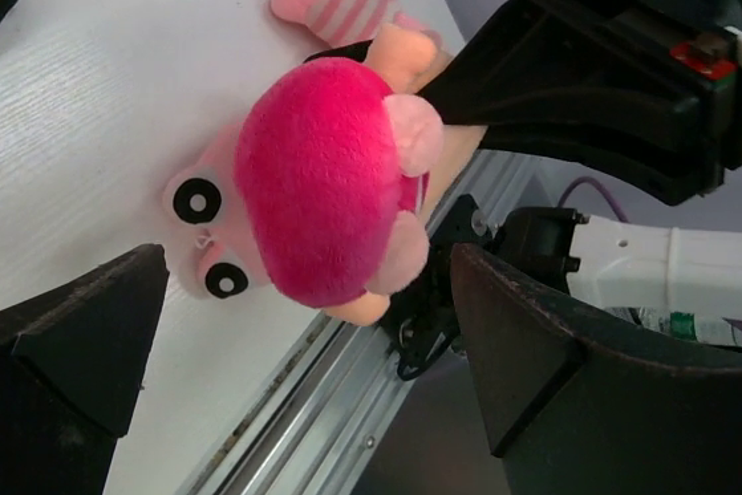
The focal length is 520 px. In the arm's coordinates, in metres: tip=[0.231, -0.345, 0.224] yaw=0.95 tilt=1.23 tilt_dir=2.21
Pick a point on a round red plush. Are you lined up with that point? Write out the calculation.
Round red plush: at (316, 154)
Where the gripper would land if lowered vertically: (82, 285)
Offset right in the picture: about 0.003 m
Offset up in the picture: about 0.029 m
Picture right, in the arm's axes = (cos(yaw), sin(yaw)) = (cos(0.95), sin(0.95)) = (0.582, 0.813)
Picture up, in the arm's axes = (-sin(yaw), cos(yaw)) = (-0.813, 0.582)
Move = offset right * picture right + offset up * picture up = 0.003 * (0.582, 0.813) + 0.029 * (-0.813, 0.582) = (-0.022, 0.019) m
Target = tip + move = (0.231, -0.345) + (-0.022, 0.019) = (0.209, -0.326) m
Length of the move = sqrt((-0.022)^2 + 0.019^2) = 0.029 m
Lined up (within 0.02 m)? 0.029 >= 0.02, so no
